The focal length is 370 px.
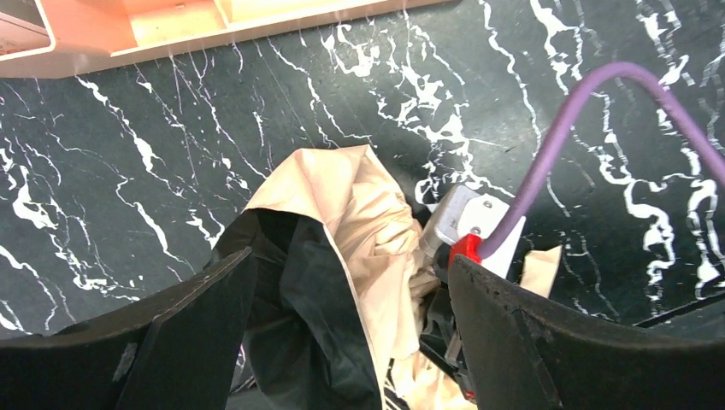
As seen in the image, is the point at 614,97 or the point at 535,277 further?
the point at 535,277

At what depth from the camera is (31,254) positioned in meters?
0.337

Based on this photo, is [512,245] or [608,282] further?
[608,282]

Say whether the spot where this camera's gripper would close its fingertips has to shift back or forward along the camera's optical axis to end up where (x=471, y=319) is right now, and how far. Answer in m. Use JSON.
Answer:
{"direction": "back", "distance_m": 0.036}

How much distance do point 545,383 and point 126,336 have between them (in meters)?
0.077

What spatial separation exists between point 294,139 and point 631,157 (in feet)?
0.872

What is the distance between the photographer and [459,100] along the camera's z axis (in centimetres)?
27.9

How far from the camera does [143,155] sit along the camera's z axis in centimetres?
30.3

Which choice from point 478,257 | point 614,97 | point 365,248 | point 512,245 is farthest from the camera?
point 614,97

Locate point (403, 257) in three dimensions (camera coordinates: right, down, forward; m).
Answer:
(0.025, 0.026, 0.194)

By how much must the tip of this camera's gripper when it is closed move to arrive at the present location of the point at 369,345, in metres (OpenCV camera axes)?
(0.008, 0.041, 0.008)

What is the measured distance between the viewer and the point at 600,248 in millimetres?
313

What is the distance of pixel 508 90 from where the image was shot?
27.5 centimetres

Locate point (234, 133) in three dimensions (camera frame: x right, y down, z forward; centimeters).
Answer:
(-9.7, -6.0, 29.4)

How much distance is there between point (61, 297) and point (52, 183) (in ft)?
0.381

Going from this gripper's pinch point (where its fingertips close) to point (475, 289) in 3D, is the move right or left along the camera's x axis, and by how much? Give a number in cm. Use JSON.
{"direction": "right", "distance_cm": 3.8}

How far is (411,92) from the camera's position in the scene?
279 mm

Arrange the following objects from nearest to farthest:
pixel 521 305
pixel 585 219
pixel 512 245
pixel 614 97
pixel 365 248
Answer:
pixel 521 305 < pixel 512 245 < pixel 365 248 < pixel 614 97 < pixel 585 219

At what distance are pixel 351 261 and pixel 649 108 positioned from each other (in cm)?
25.3

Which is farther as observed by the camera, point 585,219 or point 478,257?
point 585,219

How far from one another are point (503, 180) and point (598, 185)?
0.249 ft

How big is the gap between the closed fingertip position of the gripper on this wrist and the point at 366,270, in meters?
0.059

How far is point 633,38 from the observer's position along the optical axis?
0.855 ft

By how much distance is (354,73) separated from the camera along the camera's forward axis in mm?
276

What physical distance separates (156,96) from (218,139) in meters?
0.057

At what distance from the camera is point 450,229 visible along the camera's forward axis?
19.7cm

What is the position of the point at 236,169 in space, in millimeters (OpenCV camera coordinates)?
(-98, -32, 304)
